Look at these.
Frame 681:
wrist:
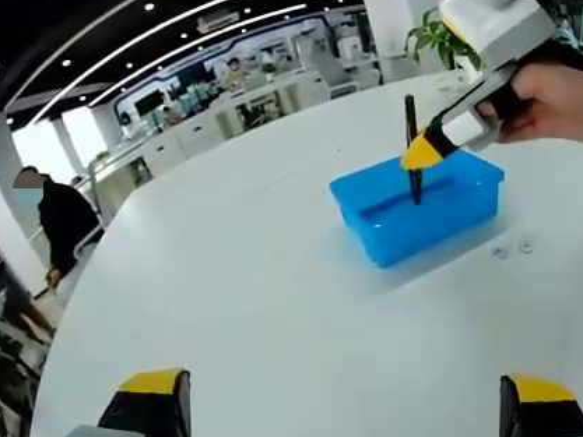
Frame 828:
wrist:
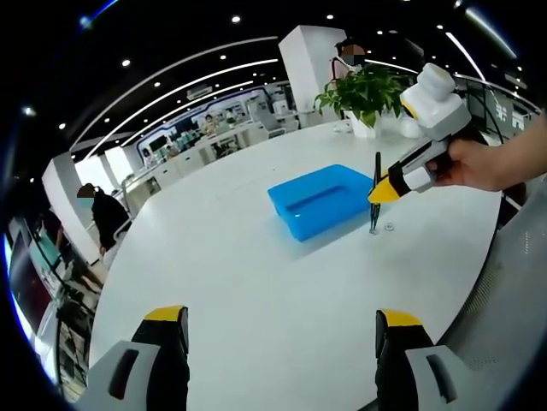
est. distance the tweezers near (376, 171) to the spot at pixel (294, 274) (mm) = 183
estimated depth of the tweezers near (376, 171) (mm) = 215
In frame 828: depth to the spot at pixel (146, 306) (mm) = 251
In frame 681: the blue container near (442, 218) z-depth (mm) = 259
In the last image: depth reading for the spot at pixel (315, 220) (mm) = 272
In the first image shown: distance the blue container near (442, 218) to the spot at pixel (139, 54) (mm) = 6004
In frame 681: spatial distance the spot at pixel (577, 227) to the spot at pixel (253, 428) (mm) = 373
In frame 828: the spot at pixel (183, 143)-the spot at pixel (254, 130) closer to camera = spot at pixel (254, 130)
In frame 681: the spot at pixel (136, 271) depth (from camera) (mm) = 480
